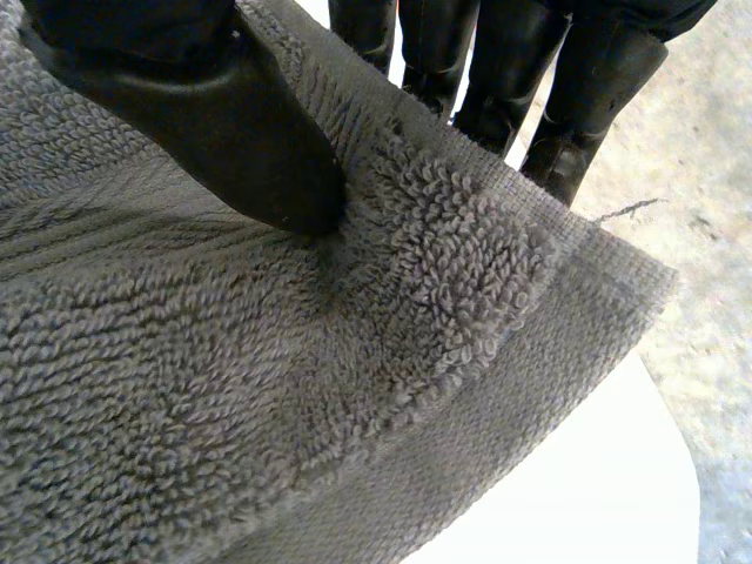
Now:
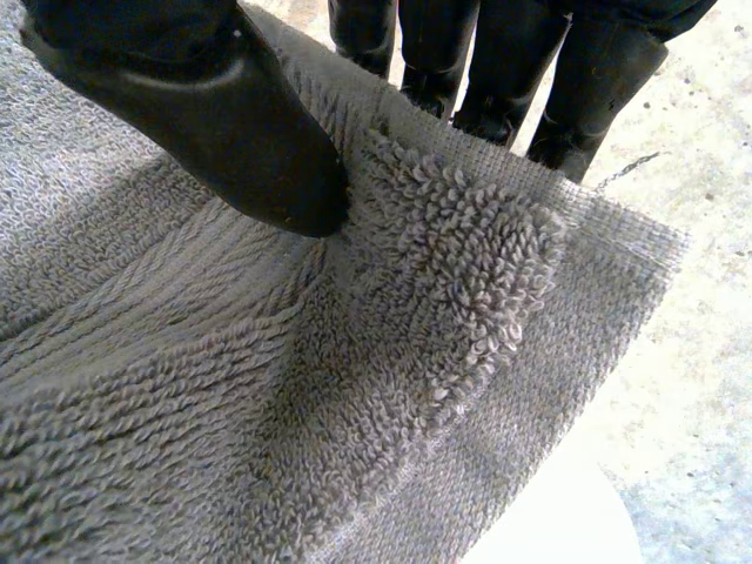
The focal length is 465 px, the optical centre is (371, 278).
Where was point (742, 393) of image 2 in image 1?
out of view
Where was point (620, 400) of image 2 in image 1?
[731, 380]
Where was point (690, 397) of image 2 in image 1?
out of view
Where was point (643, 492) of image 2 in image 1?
[722, 474]
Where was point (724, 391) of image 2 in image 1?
out of view
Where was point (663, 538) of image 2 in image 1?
[728, 521]
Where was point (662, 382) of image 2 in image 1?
out of view
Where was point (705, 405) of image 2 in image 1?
out of view
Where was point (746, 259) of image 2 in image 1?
out of view
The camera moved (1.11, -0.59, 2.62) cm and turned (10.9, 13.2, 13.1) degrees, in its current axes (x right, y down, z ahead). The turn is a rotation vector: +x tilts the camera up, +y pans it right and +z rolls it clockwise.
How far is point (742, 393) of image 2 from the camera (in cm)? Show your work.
Same point in image 1: out of view, so can't triangulate
Depth by eye ~ 43.4 cm
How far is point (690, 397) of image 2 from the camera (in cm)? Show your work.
Same point in image 1: out of view, so can't triangulate
Depth by eye ~ 45.0 cm
